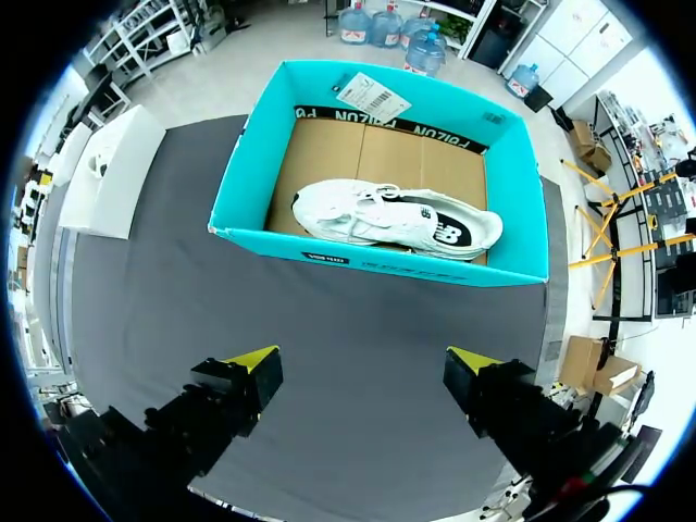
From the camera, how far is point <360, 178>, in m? Roughly 0.372 m.
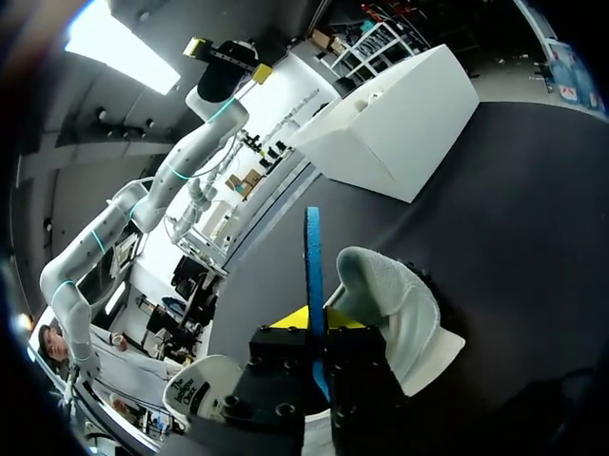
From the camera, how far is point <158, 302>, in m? Roughly 4.184 m.
